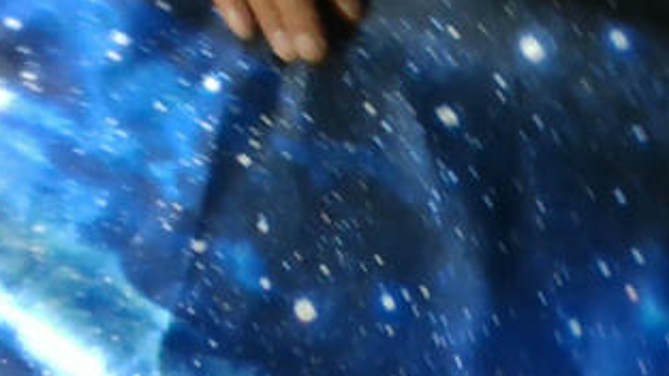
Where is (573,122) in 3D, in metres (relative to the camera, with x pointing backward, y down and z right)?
(-0.430, -0.029, 0.107)

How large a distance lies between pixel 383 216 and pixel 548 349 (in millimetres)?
91

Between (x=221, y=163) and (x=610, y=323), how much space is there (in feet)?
0.609

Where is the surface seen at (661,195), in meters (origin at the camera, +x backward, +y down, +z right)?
(-0.422, 0.003, 0.143)

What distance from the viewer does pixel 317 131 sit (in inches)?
17.48

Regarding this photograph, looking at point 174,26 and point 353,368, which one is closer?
point 353,368

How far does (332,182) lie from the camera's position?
43.8cm

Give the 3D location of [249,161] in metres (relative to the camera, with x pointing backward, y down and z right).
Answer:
(-0.443, -0.012, -0.039)

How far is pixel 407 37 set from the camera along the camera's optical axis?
44.9 centimetres

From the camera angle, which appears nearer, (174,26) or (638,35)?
(638,35)

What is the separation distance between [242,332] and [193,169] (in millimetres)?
78

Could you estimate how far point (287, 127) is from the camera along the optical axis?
44.5 cm

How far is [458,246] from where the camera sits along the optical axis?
0.426 m

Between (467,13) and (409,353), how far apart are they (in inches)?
6.17

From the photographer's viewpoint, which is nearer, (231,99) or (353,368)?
(353,368)

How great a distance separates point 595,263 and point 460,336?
66mm

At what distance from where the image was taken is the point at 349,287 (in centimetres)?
42.8

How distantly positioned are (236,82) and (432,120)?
0.309ft

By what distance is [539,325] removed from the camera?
0.416 meters

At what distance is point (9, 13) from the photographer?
1.542 ft

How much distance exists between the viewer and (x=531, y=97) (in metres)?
0.434
